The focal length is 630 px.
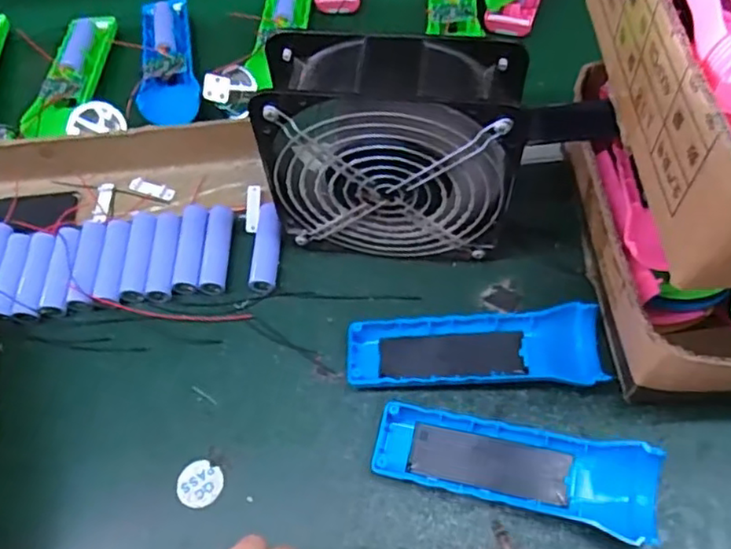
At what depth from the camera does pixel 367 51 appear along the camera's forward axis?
33.7cm

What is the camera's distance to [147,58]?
0.545 metres

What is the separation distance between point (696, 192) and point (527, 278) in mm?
187

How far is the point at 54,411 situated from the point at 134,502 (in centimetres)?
8.3

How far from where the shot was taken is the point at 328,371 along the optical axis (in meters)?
0.408

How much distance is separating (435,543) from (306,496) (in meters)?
0.079

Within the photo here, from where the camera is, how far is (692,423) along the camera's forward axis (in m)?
0.370

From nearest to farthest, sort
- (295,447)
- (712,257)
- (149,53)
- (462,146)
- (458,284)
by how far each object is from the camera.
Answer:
(712,257) → (462,146) → (295,447) → (458,284) → (149,53)

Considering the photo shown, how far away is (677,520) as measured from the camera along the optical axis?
13.73 inches

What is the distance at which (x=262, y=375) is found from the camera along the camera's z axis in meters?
0.411

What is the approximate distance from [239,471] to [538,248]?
0.824 ft

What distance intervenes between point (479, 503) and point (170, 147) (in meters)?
0.336

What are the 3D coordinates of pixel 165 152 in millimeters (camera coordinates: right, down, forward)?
(-155, -95, 486)

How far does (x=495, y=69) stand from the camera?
34.7 centimetres

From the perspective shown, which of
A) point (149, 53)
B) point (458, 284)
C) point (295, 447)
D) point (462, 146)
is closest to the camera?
point (462, 146)

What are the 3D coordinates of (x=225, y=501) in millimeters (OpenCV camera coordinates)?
(-83, 134, 372)

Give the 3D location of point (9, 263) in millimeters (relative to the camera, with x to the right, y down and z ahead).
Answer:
(-254, -8, 447)

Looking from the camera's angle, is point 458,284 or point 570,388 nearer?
point 570,388

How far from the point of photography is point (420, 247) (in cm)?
42.3

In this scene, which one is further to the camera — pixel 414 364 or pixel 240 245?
pixel 240 245

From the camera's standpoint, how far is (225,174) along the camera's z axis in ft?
1.600

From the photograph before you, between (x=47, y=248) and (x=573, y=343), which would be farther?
(x=47, y=248)

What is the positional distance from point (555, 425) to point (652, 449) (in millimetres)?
56
